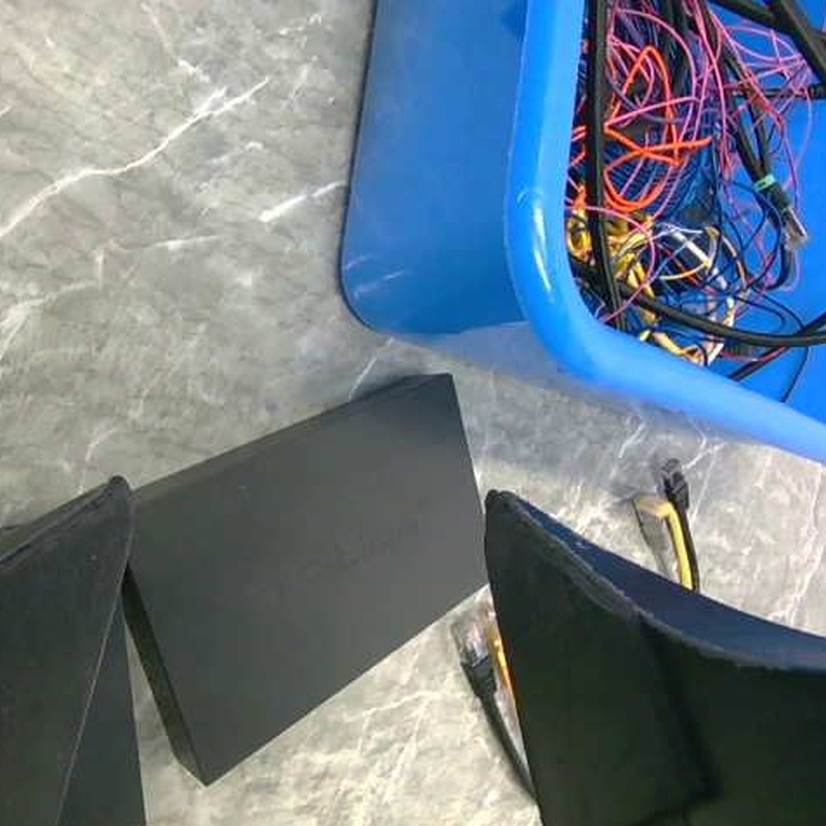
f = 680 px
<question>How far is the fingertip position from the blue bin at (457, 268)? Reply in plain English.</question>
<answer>Distance is 10.9 centimetres.</answer>
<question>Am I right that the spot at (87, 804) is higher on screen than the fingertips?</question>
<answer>No.</answer>
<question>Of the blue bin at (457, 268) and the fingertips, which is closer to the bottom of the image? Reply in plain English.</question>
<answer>The fingertips are nearer the bottom of the image than the blue bin at (457, 268).</answer>
